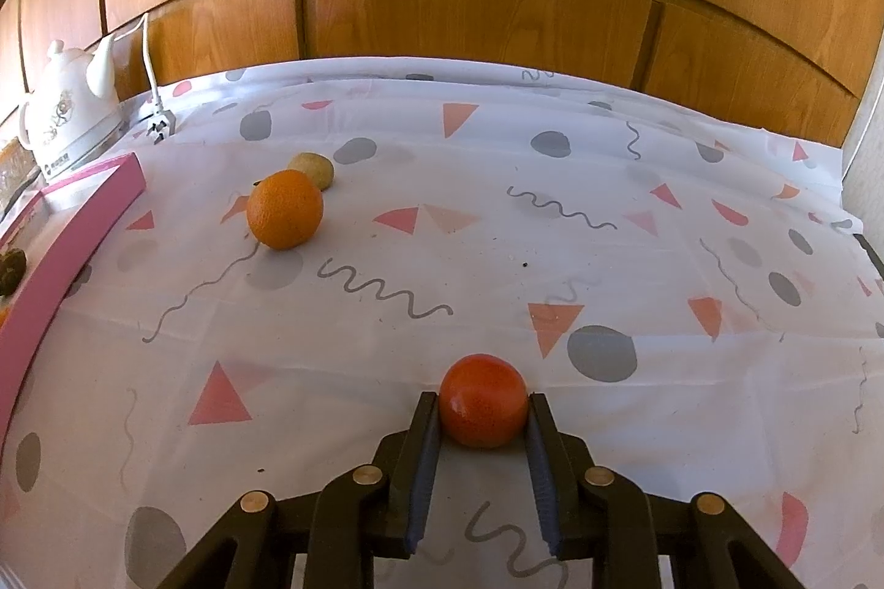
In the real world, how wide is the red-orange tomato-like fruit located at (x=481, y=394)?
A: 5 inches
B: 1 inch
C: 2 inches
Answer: B
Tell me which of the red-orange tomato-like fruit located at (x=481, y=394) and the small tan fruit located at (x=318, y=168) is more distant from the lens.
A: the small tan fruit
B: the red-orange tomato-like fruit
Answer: A
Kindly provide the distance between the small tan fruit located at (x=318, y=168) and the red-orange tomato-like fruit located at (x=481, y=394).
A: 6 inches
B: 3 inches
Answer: A
